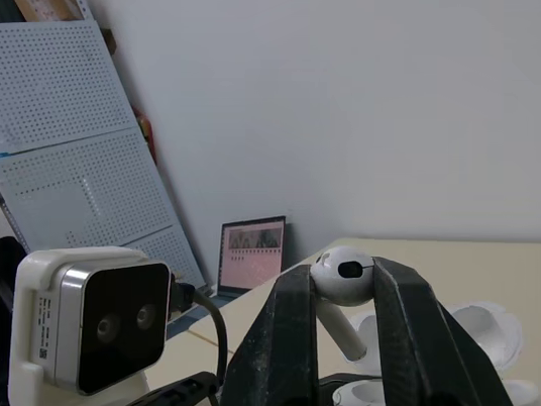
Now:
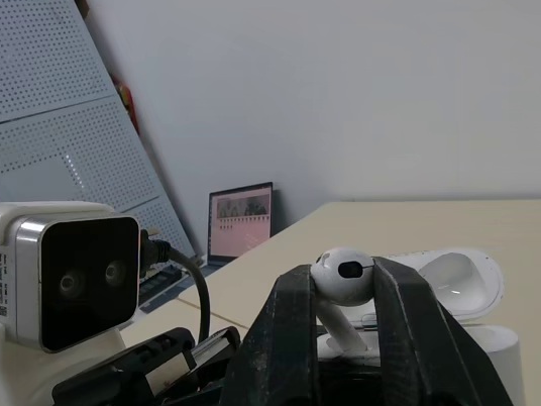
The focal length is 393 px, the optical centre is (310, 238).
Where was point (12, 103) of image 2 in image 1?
[39, 133]
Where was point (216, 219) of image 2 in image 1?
[228, 250]
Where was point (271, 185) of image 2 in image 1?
[283, 219]
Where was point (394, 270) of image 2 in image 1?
on the gripper
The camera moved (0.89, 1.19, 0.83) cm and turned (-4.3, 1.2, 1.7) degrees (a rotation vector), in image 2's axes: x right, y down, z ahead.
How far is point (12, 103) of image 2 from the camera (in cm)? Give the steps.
Match in image 1: (39, 133)
Lens distortion: too large to triangulate
Estimated depth ≈ 120.3 cm
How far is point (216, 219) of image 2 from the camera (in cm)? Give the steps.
Match in image 1: (228, 250)
Lens distortion: small
Corrected for the turn = (228, 250) rotated by (4.3, -1.2, -1.7) degrees = (219, 223)
Parallax in y = 223 − 219 = 4 px, too small to triangulate
Estimated depth ≈ 121.7 cm
